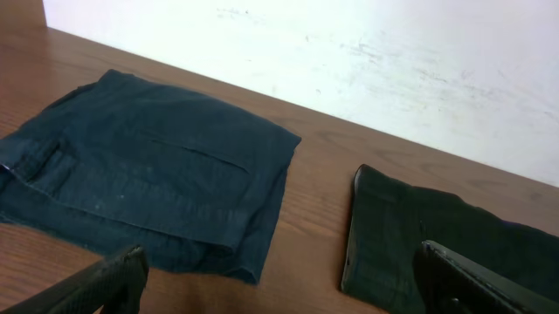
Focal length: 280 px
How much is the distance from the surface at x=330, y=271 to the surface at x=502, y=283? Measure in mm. 234 mm
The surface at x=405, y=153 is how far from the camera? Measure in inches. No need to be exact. 22 in
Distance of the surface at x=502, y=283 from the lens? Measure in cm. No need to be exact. 7 cm
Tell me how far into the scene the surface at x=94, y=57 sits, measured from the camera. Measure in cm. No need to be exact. 53 cm
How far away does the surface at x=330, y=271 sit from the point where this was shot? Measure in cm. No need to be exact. 29 cm
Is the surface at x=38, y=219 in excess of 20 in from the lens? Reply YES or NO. NO
